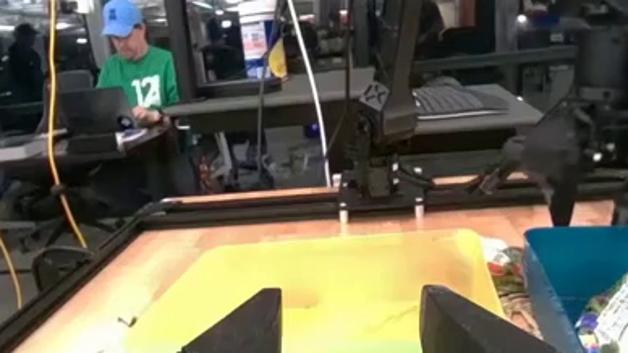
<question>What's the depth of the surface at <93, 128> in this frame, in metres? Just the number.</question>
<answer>2.108</answer>
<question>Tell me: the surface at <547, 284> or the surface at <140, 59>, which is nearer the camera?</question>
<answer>surface at <547, 284></answer>
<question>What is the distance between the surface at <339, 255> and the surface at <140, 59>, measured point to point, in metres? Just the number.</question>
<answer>2.009</answer>
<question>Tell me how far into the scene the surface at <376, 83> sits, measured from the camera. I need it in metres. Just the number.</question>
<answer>0.697</answer>
